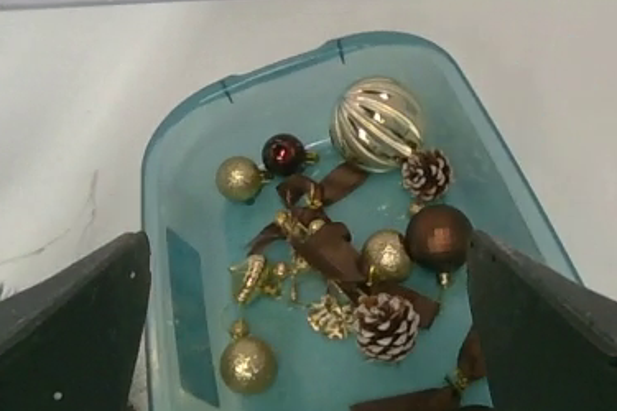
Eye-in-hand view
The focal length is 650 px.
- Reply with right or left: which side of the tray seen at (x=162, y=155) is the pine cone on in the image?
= right
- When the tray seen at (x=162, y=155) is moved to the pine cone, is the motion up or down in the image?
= down
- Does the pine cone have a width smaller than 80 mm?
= yes
